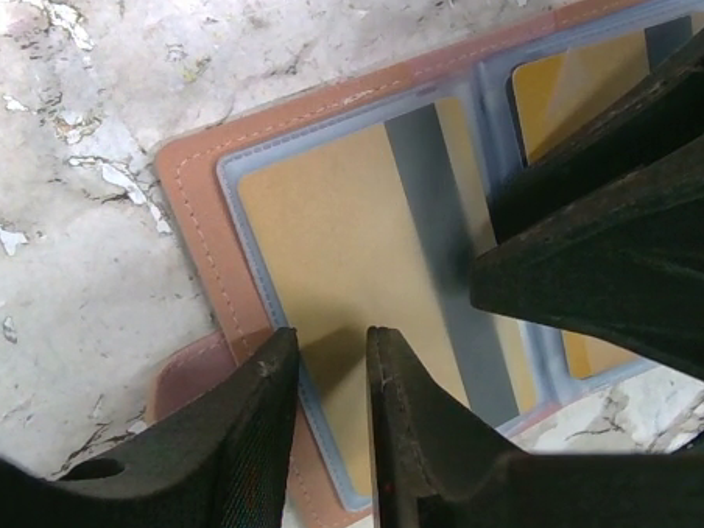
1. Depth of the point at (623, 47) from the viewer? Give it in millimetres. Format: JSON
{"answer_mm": 163}
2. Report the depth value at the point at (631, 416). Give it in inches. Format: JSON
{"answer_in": 8.1}
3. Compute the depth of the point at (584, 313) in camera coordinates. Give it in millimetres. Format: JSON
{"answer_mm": 137}
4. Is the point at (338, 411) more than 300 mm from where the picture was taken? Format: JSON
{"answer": false}
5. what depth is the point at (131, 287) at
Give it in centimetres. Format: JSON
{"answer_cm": 14.3}
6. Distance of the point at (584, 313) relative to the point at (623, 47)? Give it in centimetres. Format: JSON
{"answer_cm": 7.1}
